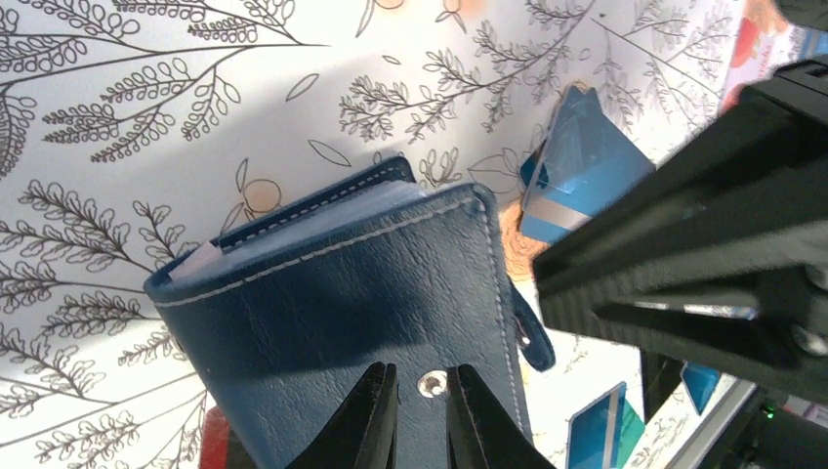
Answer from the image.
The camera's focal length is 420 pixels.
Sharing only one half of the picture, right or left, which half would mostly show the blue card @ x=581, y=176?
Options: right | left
right
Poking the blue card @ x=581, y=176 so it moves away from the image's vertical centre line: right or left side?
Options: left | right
left
